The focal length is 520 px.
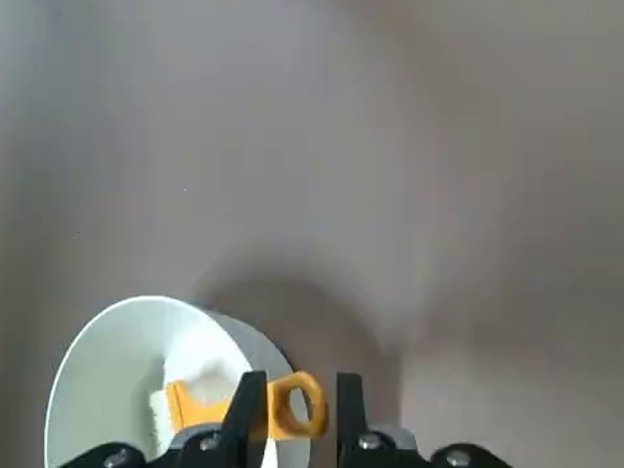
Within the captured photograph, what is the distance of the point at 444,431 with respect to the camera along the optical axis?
19.3 centimetres

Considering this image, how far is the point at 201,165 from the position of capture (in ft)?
0.86

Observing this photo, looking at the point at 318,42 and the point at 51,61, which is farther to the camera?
the point at 51,61

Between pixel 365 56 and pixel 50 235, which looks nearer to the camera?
pixel 365 56

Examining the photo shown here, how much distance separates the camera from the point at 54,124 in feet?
1.06

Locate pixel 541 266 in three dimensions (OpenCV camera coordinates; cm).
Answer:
(8.2, 1.1, 18.2)

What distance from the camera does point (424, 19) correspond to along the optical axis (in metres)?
0.21

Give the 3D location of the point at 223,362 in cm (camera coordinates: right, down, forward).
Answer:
(-3.8, 5.5, 22.6)

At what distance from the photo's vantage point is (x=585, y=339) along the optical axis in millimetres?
173

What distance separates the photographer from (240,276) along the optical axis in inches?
9.59

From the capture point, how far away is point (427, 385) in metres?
0.20

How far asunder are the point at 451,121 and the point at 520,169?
3.3cm

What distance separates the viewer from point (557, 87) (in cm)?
18.4

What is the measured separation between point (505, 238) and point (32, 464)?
0.28 m

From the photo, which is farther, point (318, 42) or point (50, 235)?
point (50, 235)

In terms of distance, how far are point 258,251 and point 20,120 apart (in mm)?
209

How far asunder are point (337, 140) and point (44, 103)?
21.0cm
